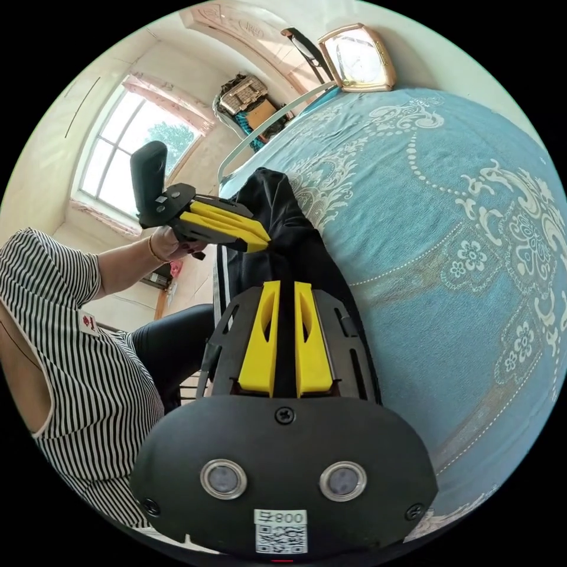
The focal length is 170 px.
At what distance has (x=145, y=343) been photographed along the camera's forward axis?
0.369 meters

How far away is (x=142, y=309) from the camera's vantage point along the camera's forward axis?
2.811 meters

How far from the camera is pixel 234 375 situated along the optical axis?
61mm

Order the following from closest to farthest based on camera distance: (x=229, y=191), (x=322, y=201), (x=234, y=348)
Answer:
(x=234, y=348), (x=322, y=201), (x=229, y=191)

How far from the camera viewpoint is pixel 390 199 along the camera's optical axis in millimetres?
200

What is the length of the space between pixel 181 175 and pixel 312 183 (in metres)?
3.335

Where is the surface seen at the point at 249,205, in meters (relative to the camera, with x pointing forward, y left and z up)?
(0.402, 0.088, 0.215)

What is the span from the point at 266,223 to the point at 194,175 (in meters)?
3.228

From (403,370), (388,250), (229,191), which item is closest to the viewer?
(403,370)

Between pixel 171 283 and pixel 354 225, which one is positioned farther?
pixel 171 283

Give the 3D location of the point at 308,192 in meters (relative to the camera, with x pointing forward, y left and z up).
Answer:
(0.325, -0.055, 0.204)

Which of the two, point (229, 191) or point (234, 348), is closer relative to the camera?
point (234, 348)

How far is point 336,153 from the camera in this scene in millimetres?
318

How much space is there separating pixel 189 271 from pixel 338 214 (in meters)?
2.916

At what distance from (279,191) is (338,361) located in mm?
343

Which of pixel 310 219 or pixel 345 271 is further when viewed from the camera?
pixel 310 219

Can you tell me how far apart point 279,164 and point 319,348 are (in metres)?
0.607

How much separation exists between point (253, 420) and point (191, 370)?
0.476 metres

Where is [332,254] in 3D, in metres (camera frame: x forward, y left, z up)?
(0.236, -0.073, 0.048)

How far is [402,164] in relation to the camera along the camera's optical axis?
0.198 metres

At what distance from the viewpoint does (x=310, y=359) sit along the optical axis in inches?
2.70

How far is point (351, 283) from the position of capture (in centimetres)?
20.3

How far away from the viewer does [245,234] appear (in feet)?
0.586
